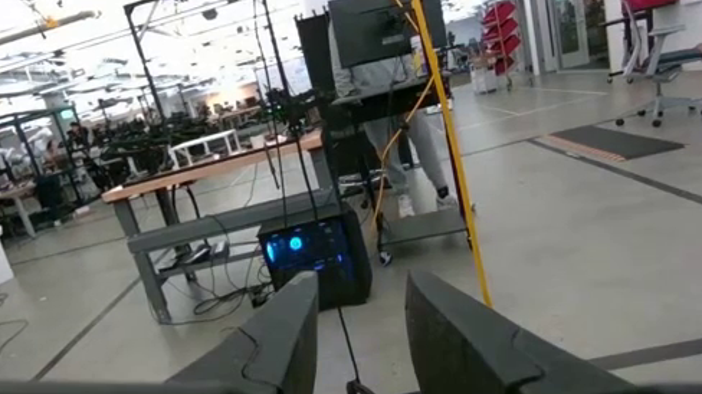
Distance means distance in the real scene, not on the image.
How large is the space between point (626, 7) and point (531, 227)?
4645mm

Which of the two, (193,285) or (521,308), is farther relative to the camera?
(193,285)

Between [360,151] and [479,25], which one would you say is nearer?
[360,151]

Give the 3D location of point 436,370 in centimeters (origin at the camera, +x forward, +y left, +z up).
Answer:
(8.6, -1.5, -3.2)

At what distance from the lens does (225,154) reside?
2.312 metres

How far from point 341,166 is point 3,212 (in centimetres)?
502.0

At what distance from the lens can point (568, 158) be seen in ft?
12.382

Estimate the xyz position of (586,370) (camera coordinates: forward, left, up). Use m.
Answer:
(0.063, -0.031, -0.023)

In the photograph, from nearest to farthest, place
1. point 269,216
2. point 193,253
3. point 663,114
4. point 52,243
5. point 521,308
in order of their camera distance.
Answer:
point 521,308, point 269,216, point 193,253, point 663,114, point 52,243

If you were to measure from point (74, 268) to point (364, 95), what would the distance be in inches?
126.84

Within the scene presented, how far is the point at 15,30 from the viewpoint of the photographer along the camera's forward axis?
4.987m

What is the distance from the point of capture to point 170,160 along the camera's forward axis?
2.393 meters

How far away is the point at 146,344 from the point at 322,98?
63.78 inches

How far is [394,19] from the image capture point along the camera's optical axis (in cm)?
248.0

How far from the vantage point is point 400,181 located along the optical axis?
118.66 inches

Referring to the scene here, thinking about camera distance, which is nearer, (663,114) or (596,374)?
(596,374)

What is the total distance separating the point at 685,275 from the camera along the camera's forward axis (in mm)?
1957

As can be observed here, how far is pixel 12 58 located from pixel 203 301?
4444 millimetres

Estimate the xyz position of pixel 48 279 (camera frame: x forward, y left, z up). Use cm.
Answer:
(382.6, 265.1, -72.2)

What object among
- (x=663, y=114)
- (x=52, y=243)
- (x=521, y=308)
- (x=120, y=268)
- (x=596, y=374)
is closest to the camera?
(x=596, y=374)

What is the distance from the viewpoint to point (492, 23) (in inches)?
238.10

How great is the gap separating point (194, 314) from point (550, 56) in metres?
5.909

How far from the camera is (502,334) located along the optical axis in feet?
0.241
